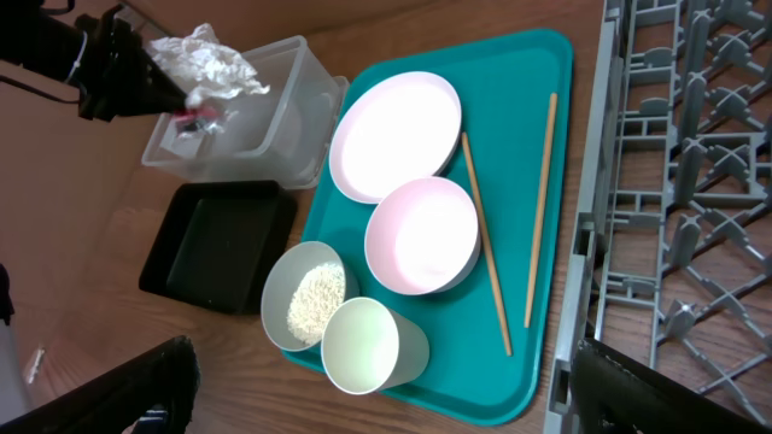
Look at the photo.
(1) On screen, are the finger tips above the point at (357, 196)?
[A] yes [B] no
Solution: [B]
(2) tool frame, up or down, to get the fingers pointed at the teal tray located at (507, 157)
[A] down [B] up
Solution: [A]
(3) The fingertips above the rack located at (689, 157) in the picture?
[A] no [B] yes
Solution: [A]
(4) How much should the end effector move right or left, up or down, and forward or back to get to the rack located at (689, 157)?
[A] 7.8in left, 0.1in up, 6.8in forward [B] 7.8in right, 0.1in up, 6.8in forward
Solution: [B]
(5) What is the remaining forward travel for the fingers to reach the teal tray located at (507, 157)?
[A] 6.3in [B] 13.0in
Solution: [B]
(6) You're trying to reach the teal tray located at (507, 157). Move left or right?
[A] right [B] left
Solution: [A]
